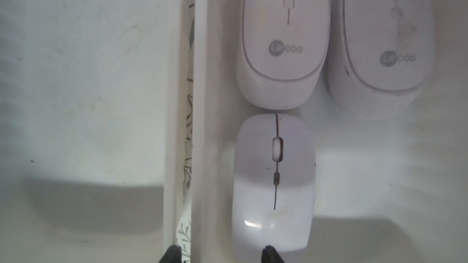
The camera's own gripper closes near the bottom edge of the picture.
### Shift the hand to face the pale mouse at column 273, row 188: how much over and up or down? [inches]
right by 1.3 inches; up by 0.4 inches

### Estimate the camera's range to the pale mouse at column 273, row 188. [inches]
4.9 inches

